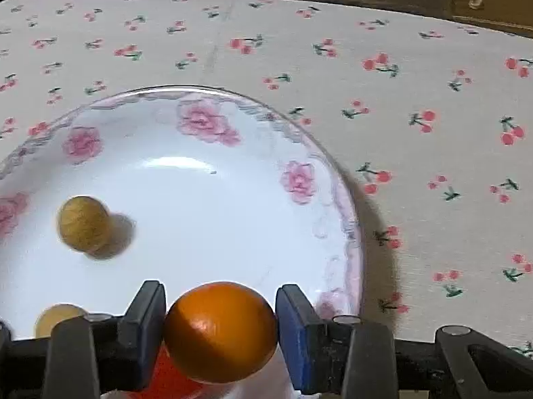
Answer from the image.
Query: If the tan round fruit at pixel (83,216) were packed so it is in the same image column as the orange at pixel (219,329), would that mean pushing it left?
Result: no
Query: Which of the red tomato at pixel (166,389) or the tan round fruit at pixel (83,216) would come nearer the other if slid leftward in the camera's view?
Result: the red tomato
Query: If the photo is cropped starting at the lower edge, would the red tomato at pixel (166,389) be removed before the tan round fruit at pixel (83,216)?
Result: yes
